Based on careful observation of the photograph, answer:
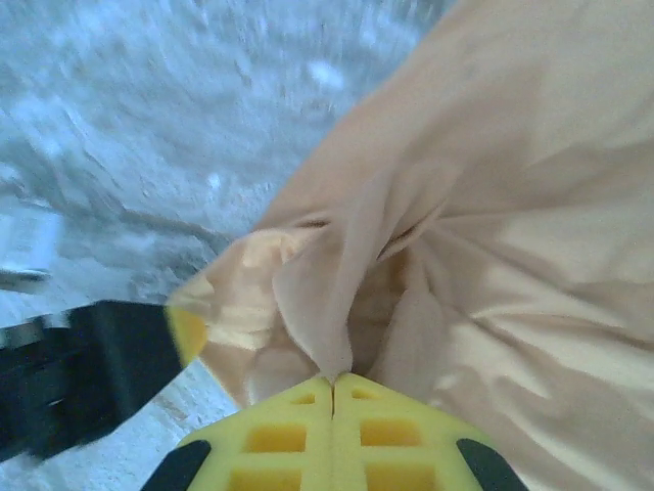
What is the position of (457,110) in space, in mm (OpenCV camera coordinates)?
(78, -82, 241)

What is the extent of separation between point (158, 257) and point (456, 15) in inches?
10.73

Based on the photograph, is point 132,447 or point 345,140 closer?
point 345,140

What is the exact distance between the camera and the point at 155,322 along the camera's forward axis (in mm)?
210

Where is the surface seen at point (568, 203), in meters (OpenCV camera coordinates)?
(0.132, -0.024, 0.218)

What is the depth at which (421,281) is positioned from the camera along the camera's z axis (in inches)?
8.94

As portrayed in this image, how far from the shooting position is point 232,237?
0.959 feet

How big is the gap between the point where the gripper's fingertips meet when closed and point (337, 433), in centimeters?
2.7

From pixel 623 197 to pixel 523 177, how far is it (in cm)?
4.9

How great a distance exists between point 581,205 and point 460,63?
0.111 m

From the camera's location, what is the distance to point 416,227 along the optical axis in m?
0.219

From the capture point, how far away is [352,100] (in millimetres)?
279

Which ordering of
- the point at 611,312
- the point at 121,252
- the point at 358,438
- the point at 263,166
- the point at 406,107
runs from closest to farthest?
the point at 358,438, the point at 611,312, the point at 406,107, the point at 263,166, the point at 121,252

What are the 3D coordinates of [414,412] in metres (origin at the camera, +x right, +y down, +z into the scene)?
(0.016, 0.030, 0.072)

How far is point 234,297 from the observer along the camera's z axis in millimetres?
253

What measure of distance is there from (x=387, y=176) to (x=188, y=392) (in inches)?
8.21

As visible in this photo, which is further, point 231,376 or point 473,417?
point 231,376

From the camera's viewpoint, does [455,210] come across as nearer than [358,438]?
No

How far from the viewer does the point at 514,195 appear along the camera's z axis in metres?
0.227

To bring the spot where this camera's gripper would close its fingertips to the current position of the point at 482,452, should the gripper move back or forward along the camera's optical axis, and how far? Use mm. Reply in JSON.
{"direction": "back", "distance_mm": 34}

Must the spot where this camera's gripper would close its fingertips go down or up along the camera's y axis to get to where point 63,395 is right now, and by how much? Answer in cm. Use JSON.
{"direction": "down", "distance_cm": 3.1}

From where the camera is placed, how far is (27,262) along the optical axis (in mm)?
206

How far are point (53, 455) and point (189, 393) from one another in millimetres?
120

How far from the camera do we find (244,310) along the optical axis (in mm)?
252

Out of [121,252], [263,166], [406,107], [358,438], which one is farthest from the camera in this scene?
[121,252]

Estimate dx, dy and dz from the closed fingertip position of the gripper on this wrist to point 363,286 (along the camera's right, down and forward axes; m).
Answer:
(0.020, -0.011, 0.143)

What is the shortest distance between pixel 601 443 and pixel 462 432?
0.192 m
